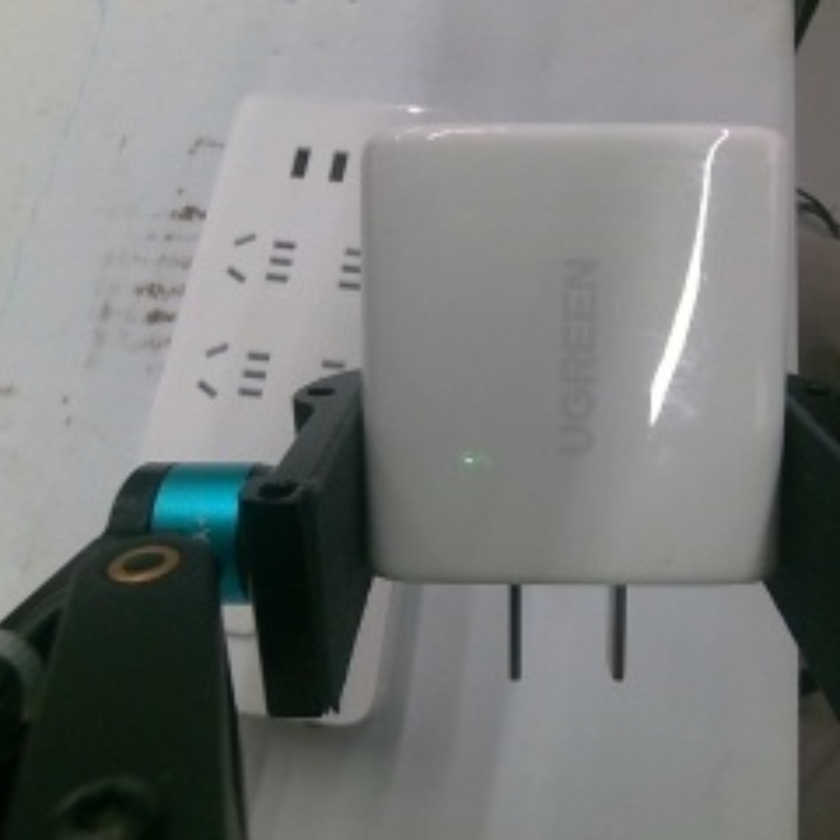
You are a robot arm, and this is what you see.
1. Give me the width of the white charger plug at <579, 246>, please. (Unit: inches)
The white charger plug at <579, 246>: about 2.0 in.
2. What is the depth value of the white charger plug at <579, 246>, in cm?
That's 8.7 cm.
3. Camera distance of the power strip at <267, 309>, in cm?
Looks like 25.4 cm.
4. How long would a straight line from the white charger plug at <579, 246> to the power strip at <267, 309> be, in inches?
Just about 7.4 in.
